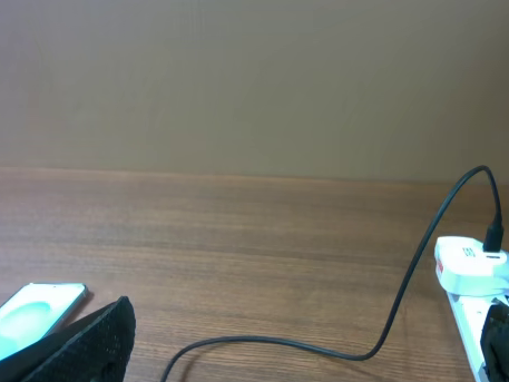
How far do the fingertips need to slide left or right to match up with the phone? (in m)
0.261 m to the left
What's the camera's distance to the phone? (in m)
0.344 m
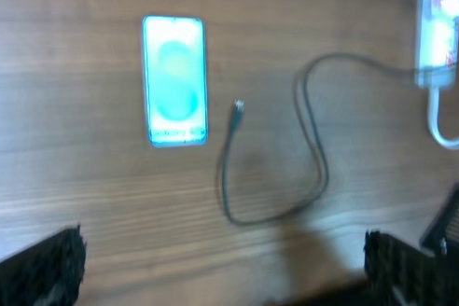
How far do the fingertips need to slide left or right to match up with the phone? (in m)
0.067 m to the left
What's the camera's distance to the phone? (in m)
0.369 m
